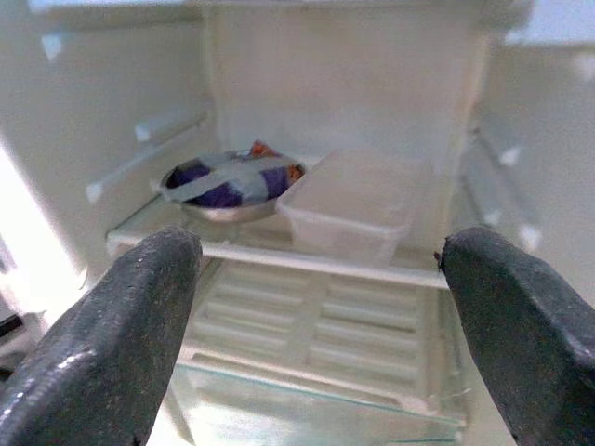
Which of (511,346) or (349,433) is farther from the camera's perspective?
(349,433)

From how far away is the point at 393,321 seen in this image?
47.4cm

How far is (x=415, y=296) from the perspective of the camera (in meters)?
0.508

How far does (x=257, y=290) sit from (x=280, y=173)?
19.5 centimetres

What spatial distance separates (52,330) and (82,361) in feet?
0.034

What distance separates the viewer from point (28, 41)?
277 mm

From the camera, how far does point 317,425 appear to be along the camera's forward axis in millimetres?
453

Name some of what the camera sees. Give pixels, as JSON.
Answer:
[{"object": "clear rectangular plastic container", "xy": [358, 199]}]

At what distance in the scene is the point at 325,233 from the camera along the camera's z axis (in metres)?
0.332

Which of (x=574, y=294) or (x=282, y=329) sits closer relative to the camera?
(x=574, y=294)

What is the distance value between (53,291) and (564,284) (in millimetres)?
371

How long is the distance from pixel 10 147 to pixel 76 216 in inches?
3.23

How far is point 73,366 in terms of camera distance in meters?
0.054

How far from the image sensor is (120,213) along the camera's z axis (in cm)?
38.9

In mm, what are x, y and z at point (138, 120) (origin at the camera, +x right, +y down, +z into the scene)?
(-169, -106, 400)

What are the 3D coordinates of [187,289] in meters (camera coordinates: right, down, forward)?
(-0.026, 0.017, 0.089)

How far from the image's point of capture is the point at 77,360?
0.178 ft
